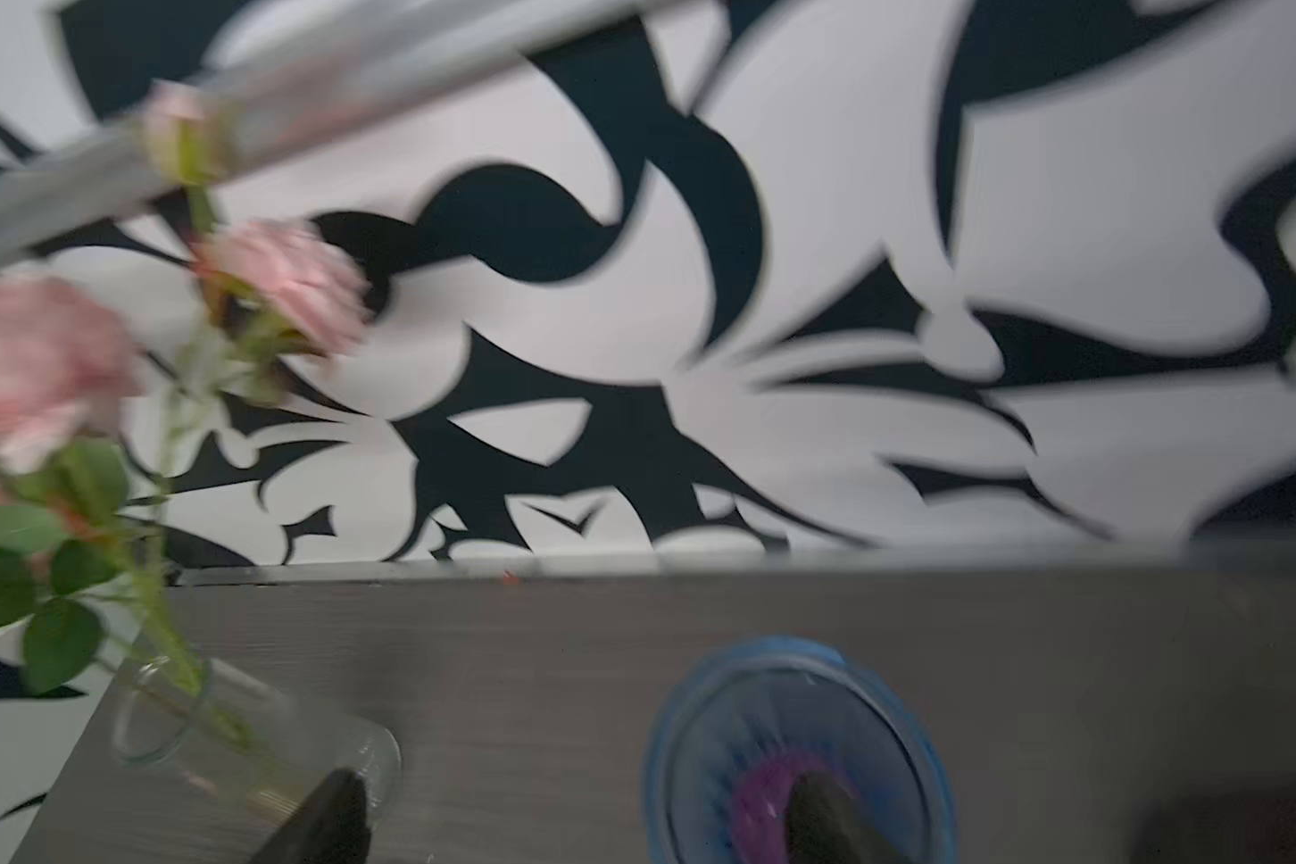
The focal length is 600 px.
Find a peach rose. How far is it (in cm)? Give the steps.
Pixel: (7, 365)
Edge pixels: (5, 279), (9, 470)
Apparent span = √((9 − 5)² + (470 − 279)²) = 191 px
True span ≈ 6.5 cm
Depth = focal length × true span / apparent span = 600 × 6.5 / 191 = 20.4 cm
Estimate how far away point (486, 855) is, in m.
0.441
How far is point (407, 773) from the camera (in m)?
0.498
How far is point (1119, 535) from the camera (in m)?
0.437
